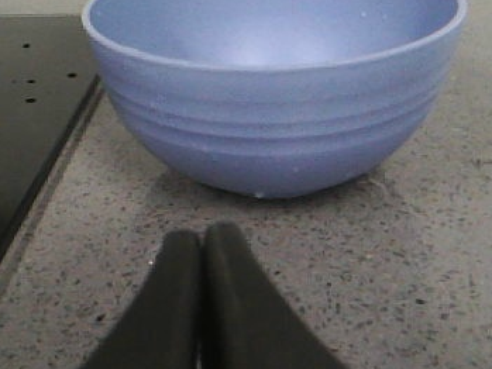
How far laterally do the gripper fingers have to travel to be aligned with the light blue bowl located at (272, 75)? A rough figure will do. Reply in plain English.
Close to 0.02 m to the right.

Tell me the along-axis distance from the gripper's tips to the light blue bowl. A rough figure will do. Reply in plain English.
The light blue bowl is 0.10 m ahead.

